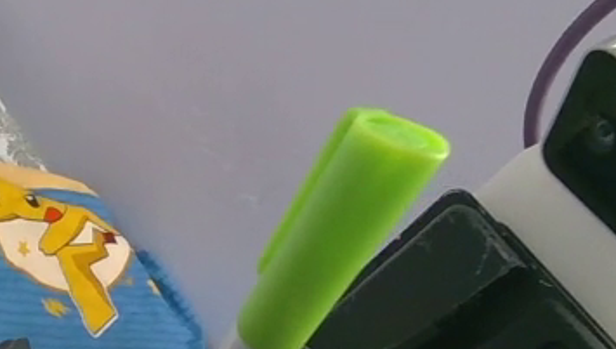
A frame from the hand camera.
What's the camera's distance to pixel x=439, y=84? No need to be exact.
77cm.
Pixel x=39, y=280 — depth? No need to be exact.
67cm.
Estimate depth: pixel x=58, y=13. No need to be exact.
86cm.
Need depth of pixel x=445, y=75 from the camera. No need to be exact.
77cm.
60cm — is pixel x=75, y=2 closer than that to the camera? (yes/no)
No.
Pixel x=559, y=144 and pixel x=143, y=39: which one is nearer to the camera?
Pixel x=559, y=144.
Not the pixel distance, the real one: how far is pixel x=75, y=2 from pixel x=143, y=39? No need to be exact.
9cm.
Measure how far pixel x=58, y=13 and pixel x=39, y=280 are from each other. No need to be exact.
34cm.
